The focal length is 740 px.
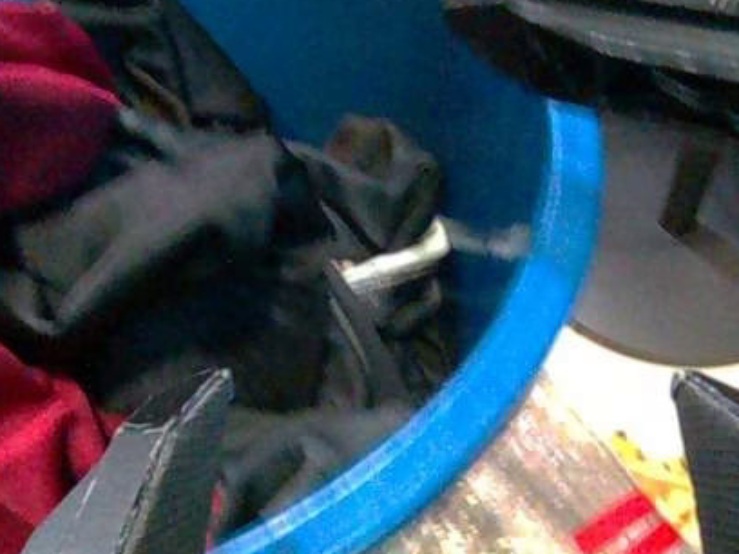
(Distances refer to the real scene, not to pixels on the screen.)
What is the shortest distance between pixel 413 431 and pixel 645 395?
0.675 meters

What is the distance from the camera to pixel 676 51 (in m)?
0.127

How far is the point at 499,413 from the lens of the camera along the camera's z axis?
5.80 inches

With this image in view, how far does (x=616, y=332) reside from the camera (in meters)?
0.782

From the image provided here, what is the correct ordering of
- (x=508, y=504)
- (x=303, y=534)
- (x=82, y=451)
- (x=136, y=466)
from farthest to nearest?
(x=508, y=504) → (x=82, y=451) → (x=303, y=534) → (x=136, y=466)

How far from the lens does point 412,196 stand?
1.055 ft

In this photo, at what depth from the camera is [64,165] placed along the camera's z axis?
9.68 inches

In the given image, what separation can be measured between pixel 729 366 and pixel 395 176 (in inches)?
22.85

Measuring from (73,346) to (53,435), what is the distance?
3.0 cm

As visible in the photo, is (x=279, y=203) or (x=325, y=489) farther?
(x=279, y=203)

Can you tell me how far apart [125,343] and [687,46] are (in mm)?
175

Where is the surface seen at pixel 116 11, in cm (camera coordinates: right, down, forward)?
(-10.7, -11.2, 31.6)

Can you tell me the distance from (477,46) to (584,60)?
38mm

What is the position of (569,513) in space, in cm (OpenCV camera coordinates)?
(11.5, 13.6, 42.3)

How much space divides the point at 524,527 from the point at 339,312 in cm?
20.8

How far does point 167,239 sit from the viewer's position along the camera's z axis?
0.215 m

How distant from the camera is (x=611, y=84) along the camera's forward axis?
0.140m

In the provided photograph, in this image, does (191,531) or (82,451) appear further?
(82,451)

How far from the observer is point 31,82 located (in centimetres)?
22.5

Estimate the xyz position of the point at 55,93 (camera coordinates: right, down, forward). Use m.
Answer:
(-0.099, -0.058, 0.234)

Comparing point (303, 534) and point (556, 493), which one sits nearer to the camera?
point (303, 534)

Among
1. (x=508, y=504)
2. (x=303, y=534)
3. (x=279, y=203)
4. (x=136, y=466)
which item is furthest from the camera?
(x=508, y=504)

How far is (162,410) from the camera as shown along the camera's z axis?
0.093 metres
